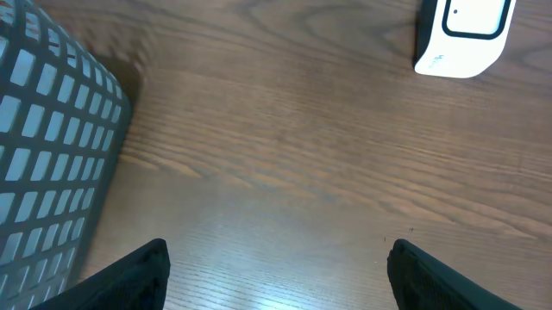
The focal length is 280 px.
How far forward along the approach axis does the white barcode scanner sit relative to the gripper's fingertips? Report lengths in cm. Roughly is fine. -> 29
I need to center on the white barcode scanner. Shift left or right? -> right
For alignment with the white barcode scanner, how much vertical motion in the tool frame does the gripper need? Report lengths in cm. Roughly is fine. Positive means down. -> -7
